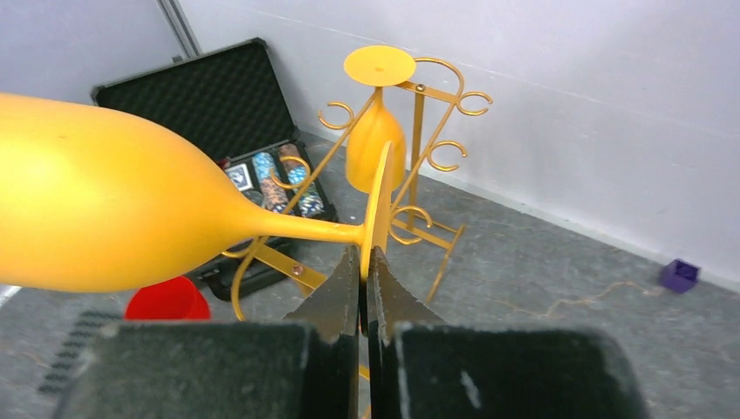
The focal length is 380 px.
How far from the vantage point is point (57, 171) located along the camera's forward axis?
119 millimetres

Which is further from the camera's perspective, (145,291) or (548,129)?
(548,129)

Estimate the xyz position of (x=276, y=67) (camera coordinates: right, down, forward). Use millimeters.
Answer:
(-193, -300, 788)

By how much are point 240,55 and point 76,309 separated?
0.54 meters

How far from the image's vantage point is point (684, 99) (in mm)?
449

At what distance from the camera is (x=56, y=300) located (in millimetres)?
653

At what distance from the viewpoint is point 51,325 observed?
627 mm

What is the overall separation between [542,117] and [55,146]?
0.58 meters

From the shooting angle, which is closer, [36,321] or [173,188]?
[173,188]

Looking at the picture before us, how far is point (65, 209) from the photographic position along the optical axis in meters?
0.12

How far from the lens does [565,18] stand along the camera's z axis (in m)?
0.45

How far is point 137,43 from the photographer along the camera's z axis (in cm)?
77.1

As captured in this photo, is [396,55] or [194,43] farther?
[194,43]

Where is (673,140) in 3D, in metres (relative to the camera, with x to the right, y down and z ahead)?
(0.401, -0.093, 0.490)

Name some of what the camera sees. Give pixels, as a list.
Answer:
- gold wire wine glass rack (417, 148)
- yellow wine glass (113, 205)

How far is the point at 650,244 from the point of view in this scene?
2.039 ft

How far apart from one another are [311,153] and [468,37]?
402 mm

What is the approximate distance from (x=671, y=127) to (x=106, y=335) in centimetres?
61.9
